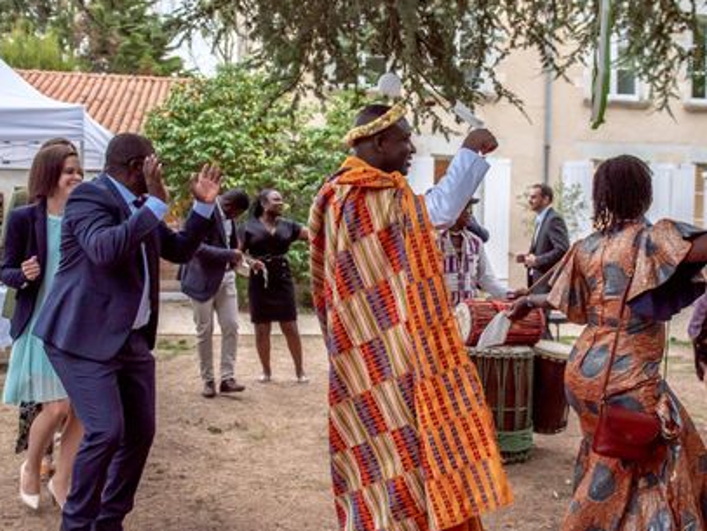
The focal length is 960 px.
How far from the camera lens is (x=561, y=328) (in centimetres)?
1395

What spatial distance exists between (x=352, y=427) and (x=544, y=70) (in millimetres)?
4348

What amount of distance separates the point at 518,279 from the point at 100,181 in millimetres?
15408

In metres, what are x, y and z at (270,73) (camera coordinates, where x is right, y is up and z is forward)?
(-0.53, 1.23, 6.21)

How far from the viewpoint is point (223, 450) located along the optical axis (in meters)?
6.97

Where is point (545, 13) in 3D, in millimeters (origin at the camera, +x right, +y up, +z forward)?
(1565, 2053, 7773)

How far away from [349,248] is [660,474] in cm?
153

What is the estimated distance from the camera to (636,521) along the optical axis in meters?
3.81

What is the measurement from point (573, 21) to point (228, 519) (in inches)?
192

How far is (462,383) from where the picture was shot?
384 centimetres

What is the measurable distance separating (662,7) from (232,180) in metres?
10.3

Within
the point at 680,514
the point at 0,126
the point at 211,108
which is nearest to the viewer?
the point at 680,514

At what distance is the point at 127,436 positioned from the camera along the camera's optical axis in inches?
181

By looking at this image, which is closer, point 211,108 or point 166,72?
point 211,108

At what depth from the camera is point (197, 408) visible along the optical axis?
328 inches

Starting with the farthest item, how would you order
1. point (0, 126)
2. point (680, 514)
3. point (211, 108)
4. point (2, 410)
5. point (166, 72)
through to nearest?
point (166, 72)
point (211, 108)
point (0, 126)
point (2, 410)
point (680, 514)

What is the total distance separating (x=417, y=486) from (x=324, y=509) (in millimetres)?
1885

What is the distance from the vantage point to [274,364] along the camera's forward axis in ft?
35.4

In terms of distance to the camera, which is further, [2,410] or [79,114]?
[79,114]

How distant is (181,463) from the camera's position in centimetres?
656

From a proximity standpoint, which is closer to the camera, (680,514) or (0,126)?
(680,514)

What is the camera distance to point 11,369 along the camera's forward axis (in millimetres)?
5285

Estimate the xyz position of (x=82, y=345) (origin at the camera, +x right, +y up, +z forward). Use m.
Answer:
(-1.19, -0.35, 4.26)
